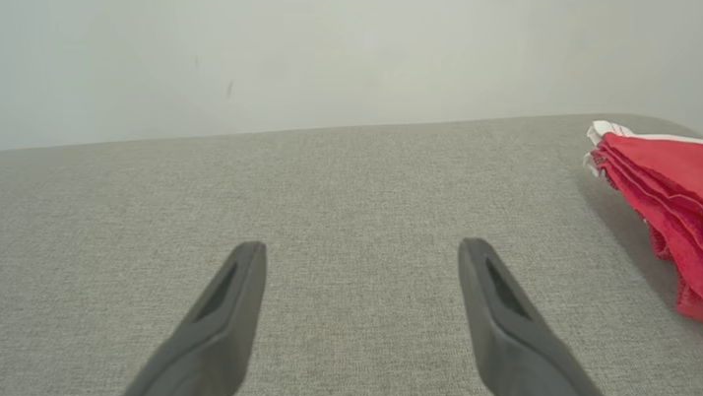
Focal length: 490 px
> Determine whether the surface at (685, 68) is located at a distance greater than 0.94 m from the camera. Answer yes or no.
no
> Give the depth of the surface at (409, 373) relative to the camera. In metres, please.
0.206
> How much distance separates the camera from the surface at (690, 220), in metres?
0.227
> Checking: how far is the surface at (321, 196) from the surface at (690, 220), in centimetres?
21.8
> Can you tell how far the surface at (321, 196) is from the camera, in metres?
0.334
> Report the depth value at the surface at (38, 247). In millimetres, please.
303
